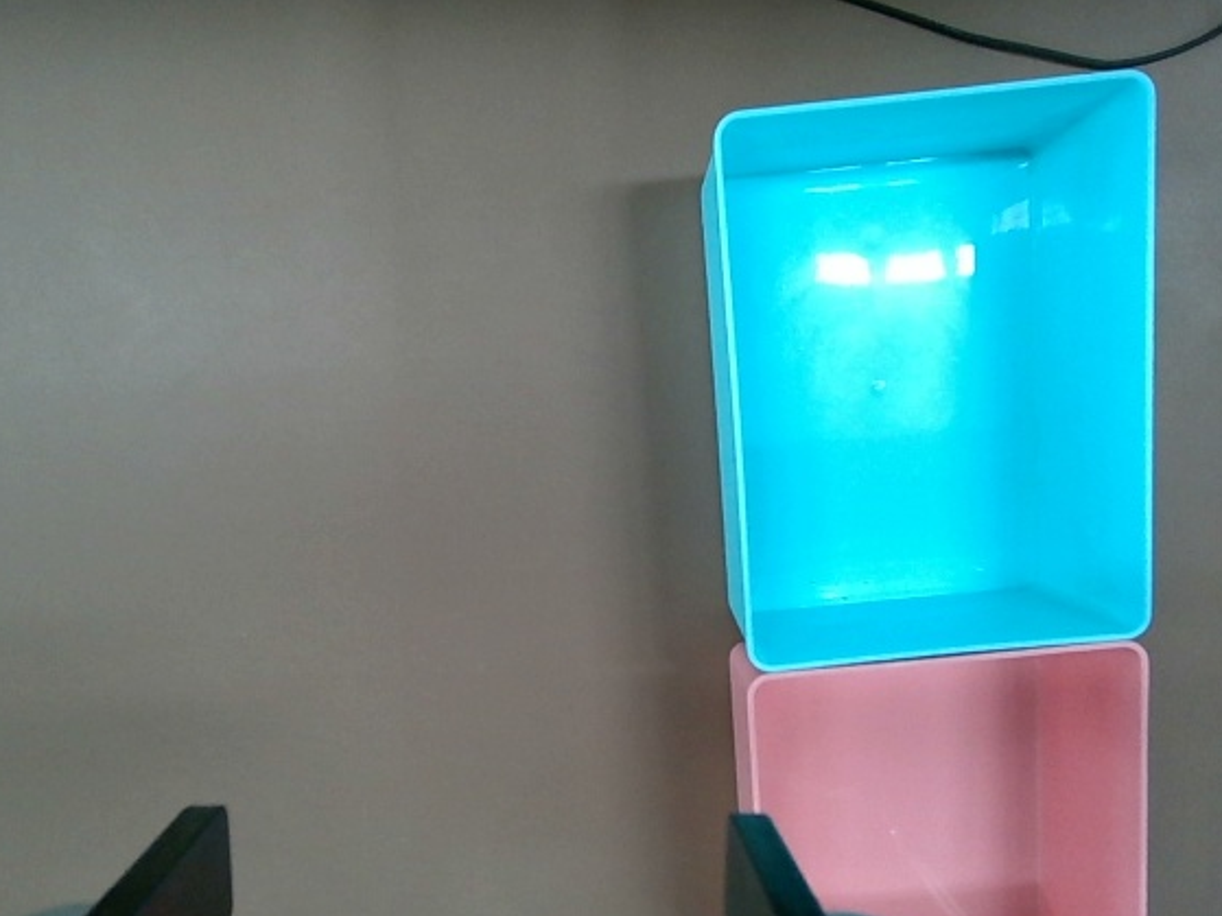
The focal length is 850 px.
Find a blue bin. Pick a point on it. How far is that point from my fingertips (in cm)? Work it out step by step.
Where the fingertips would meet: pixel (485, 831), depth ≈ 16.4 cm
Blue bin: pixel (932, 259), depth ≈ 57.1 cm
Ahead = object depth - fingertip depth = 57.1 - 16.4 = 40.7 cm
Right of the fingertips ≈ 27.7 cm
Down from the fingertips ≈ -24.0 cm
Distance = √(ahead² + right² + down²) = √(40.7² + 27.7² + (-24.0)²) = 54.8 cm
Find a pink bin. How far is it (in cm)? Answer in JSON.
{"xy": [956, 799], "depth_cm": 62.3}
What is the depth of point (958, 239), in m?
0.569
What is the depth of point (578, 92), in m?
0.557
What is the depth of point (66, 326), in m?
0.583
